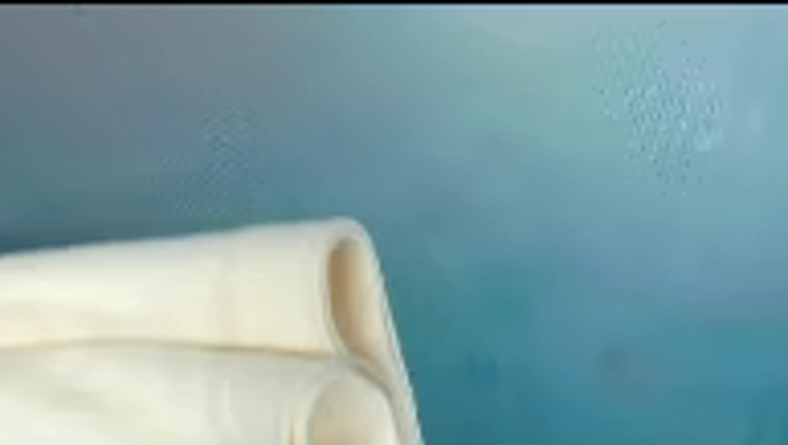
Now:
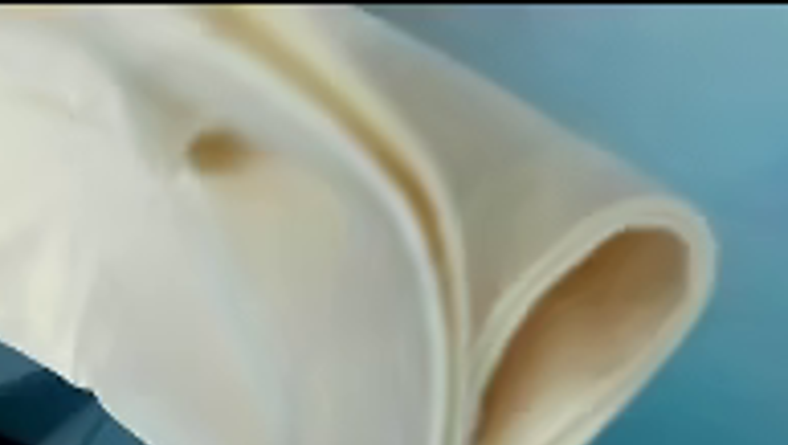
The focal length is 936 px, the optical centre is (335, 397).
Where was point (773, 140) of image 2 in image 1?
[452, 364]
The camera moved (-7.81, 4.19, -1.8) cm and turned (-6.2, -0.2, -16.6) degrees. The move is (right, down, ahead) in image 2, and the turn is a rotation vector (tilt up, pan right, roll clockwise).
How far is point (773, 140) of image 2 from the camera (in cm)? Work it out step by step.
In image 1: (452, 364)
Lens distortion: small
Without the rotation = (452, 364) rotated by (6.2, 0.2, 16.6) degrees = (475, 299)
Parallax in x = 475 - 773 = -298 px
Pixels from centre = 475 - 335 = 140 px
Depth = (focal length · move right - pixels from centre · move ahead) / parallax = (936 · (-7.81) - 140 · (-1.8)) / (-298) = (-7310.16 - (-252)) / (-298) = -7058.16 / (-298) = 23.7 cm
